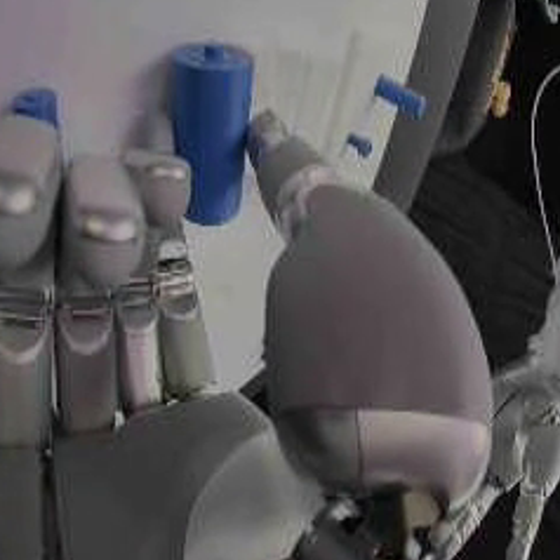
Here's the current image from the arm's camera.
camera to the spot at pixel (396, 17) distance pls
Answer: 227 millimetres
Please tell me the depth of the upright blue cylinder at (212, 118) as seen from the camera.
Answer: 107 millimetres
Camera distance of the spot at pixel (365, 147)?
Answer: 241 millimetres
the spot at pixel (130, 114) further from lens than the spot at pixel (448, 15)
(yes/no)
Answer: no
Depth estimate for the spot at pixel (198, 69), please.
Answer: 96 millimetres
